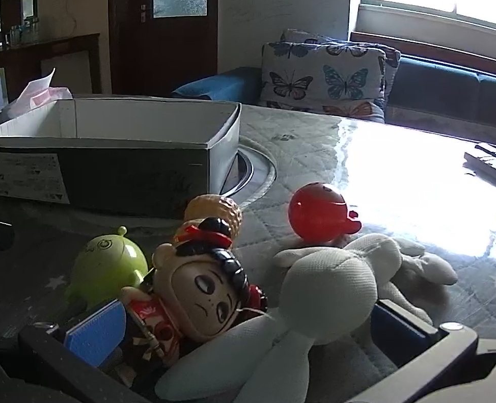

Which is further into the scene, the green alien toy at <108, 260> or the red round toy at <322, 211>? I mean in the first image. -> the red round toy
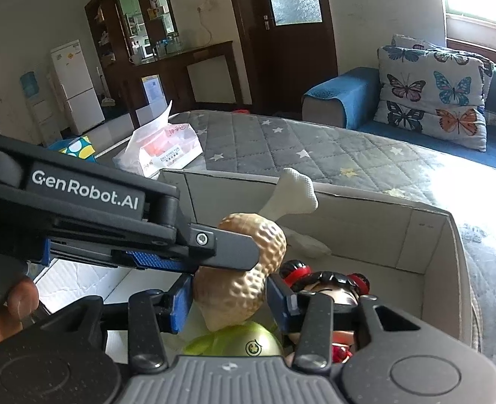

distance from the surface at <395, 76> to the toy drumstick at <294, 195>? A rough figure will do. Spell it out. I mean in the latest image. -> one hundred thirty-eight centimetres
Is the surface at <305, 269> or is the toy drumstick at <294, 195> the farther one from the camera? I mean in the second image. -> the toy drumstick at <294, 195>
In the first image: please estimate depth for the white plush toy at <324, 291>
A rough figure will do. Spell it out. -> nineteen centimetres
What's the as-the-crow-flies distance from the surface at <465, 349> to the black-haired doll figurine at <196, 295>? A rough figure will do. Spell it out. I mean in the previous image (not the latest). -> fourteen centimetres
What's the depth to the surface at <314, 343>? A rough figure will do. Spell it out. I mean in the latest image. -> six centimetres
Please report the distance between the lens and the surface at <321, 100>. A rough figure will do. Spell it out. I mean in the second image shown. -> one hundred ten centimetres
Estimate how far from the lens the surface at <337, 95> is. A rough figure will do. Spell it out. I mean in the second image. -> one hundred seven centimetres
